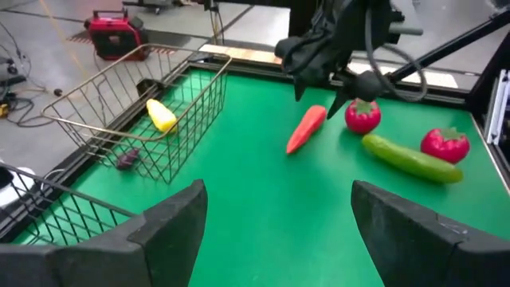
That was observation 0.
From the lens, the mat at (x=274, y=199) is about forty-two centimetres away.
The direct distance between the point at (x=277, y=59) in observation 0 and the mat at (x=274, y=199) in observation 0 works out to forty-eight centimetres.
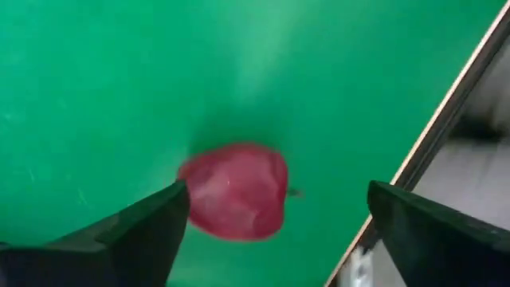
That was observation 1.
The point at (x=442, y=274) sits seven centimetres from the camera.
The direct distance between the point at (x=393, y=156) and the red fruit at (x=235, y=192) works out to fifteen centimetres.
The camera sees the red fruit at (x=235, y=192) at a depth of fourteen centimetres.
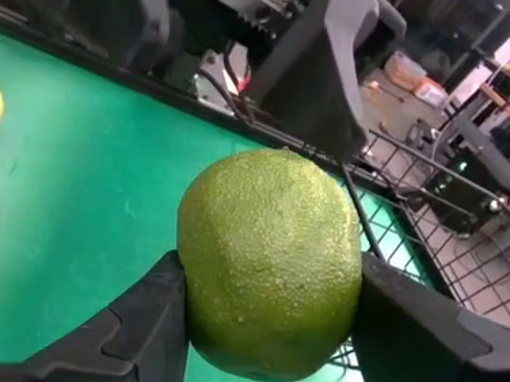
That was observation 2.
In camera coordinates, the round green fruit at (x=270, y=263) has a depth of nine centimetres.
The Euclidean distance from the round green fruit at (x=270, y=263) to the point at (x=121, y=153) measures thirty-four centimetres.
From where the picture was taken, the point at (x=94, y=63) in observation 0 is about two hundred fifty-seven centimetres away.
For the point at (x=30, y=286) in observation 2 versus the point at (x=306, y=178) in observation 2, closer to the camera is the point at (x=306, y=178) in observation 2.
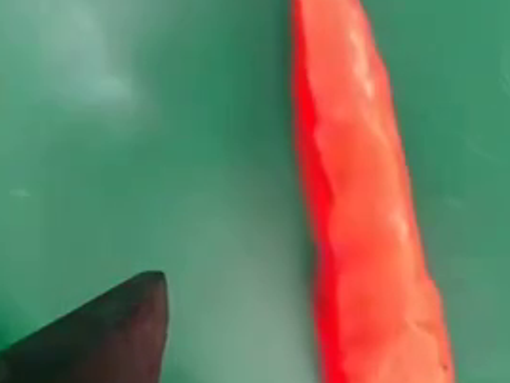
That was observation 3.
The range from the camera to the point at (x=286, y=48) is seventeen centimetres.
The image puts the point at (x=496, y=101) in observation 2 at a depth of three hundred sixty-one centimetres.
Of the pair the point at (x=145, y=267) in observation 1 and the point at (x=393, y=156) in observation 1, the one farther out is the point at (x=393, y=156) in observation 1.
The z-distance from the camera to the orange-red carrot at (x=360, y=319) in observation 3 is fifteen centimetres.
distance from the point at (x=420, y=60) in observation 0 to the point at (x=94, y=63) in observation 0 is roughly two hundred ninety-one centimetres
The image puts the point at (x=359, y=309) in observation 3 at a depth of fifteen centimetres.
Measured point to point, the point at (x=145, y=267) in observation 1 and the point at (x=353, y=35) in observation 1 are nineteen centimetres apart.
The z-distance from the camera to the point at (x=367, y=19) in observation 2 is eighteen centimetres.
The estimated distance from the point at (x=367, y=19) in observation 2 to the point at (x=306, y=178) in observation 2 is eleven centimetres.
